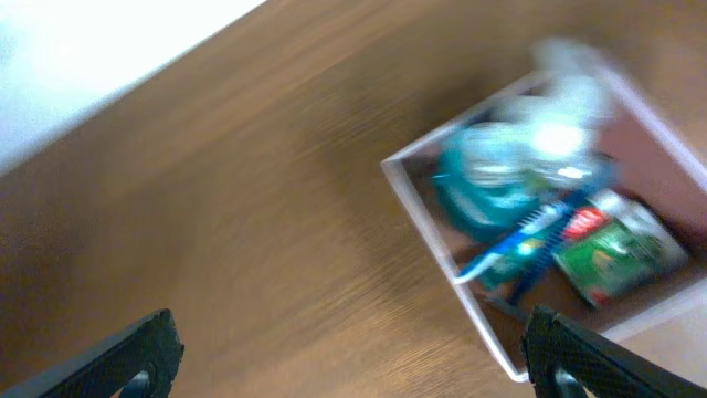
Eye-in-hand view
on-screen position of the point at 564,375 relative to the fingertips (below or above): below
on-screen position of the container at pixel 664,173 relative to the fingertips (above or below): above
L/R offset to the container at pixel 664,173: right by 25 cm
